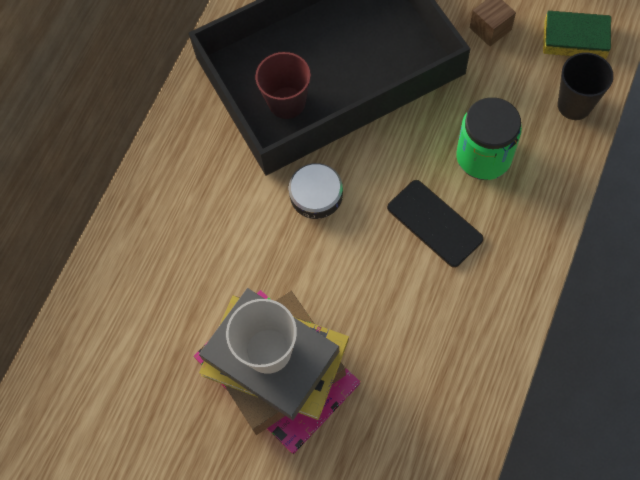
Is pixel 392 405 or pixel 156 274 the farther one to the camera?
pixel 156 274

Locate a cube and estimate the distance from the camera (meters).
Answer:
[492,20], 1.506 meters

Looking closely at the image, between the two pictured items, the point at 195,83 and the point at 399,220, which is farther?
the point at 195,83

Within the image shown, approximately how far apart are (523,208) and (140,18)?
3.030 feet

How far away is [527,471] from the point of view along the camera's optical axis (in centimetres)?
193.8

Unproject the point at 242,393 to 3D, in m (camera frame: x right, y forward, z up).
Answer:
(-0.109, 1.279, -0.216)

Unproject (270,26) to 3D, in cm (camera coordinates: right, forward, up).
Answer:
(-8.6, 157.9, 37.0)

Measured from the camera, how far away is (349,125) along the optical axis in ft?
4.832

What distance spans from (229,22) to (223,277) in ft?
1.418

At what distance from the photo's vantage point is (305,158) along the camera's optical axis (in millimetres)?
1483

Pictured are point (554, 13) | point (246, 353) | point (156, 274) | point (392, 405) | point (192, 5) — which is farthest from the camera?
point (192, 5)

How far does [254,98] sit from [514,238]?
48.7 cm

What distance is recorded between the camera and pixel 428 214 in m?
1.427

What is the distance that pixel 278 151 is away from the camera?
4.676 ft

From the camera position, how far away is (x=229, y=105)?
1.462m

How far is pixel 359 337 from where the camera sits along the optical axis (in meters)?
1.367

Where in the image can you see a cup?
(583, 80)

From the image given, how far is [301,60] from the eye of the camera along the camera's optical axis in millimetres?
1452

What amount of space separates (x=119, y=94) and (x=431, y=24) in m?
0.720
